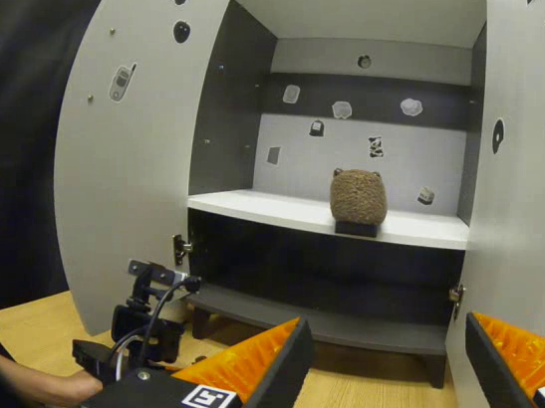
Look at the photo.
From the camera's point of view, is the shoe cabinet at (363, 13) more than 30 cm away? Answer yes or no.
yes

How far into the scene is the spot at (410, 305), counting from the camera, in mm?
525 mm

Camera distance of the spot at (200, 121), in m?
0.548 m

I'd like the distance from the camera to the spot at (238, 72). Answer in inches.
24.4 in

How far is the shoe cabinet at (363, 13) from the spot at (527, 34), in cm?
41.5 cm

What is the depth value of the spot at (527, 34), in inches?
6.8 in

